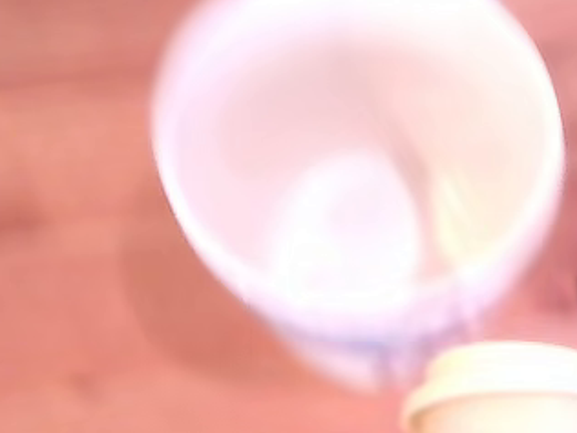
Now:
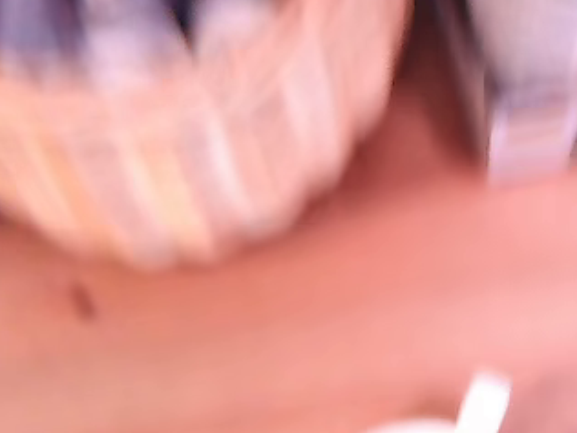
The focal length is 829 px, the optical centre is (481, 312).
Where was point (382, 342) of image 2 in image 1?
out of view
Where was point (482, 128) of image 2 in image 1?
out of view
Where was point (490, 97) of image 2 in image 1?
out of view
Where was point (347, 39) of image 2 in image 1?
out of view
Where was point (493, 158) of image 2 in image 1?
out of view
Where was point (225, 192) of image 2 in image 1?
out of view
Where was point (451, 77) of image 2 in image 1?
out of view
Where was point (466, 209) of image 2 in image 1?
out of view
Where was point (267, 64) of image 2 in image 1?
out of view
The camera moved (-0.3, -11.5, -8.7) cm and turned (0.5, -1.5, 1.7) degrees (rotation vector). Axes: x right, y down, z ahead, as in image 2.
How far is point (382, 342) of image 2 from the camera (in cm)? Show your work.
In image 1: out of view, so can't triangulate
Depth ≈ 36.3 cm
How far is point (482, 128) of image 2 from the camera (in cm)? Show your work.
In image 1: out of view, so can't triangulate
Depth ≈ 36.0 cm
